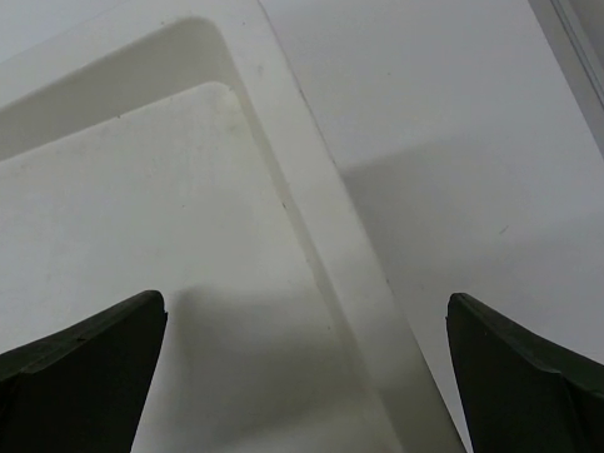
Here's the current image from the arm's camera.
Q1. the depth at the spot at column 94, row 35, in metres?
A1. approx. 0.162 m

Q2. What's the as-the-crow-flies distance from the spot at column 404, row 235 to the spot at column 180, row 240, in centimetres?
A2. approx. 27.2 cm

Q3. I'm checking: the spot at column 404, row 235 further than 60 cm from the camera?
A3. no

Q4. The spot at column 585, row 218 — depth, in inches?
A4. approx. 16.2 in

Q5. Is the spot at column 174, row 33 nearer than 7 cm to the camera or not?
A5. no

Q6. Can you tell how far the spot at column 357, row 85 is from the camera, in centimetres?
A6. approx. 44.5 cm

